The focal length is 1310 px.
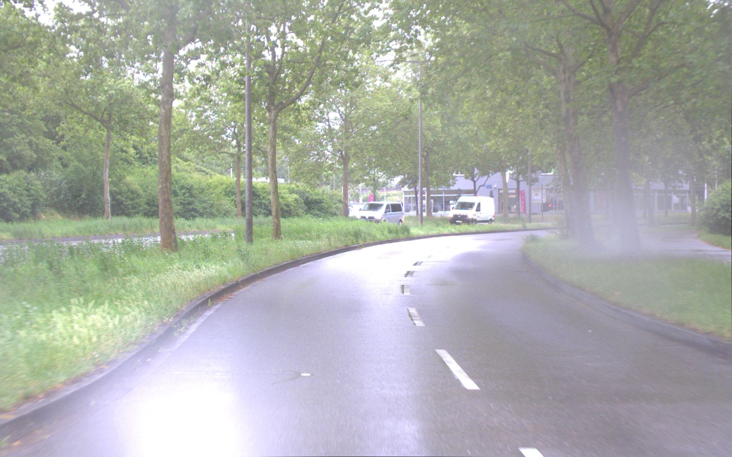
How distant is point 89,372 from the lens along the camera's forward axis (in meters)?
10.4

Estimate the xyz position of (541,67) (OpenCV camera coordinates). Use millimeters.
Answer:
(6394, -5582, 47043)

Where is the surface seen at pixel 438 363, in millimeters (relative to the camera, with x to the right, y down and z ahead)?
(748, 1382, 13005)

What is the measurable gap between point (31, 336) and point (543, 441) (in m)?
4.33

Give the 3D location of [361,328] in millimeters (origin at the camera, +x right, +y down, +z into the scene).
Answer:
(-21, 1324, 16625)

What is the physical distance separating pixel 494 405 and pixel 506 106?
141ft

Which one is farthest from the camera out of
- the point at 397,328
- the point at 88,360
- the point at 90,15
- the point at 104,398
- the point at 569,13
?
the point at 569,13

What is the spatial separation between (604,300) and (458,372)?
902 centimetres

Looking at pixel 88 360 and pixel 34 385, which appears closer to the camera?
pixel 34 385

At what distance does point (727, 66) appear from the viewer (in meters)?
26.6

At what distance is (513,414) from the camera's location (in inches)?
388

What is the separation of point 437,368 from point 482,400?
2247 mm

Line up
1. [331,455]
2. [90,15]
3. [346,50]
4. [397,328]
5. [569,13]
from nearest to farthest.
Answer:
[331,455] → [397,328] → [90,15] → [569,13] → [346,50]

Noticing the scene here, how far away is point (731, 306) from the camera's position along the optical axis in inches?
675

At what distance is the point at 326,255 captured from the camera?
37496 mm

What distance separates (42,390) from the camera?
9.15m

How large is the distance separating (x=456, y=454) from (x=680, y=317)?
9270mm

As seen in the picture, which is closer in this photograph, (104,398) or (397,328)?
(104,398)

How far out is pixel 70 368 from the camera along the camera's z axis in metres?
10.3

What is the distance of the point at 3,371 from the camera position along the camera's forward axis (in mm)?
9070

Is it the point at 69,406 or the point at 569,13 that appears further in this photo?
the point at 569,13

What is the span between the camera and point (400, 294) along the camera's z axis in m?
22.3

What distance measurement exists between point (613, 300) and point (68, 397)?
12.8m
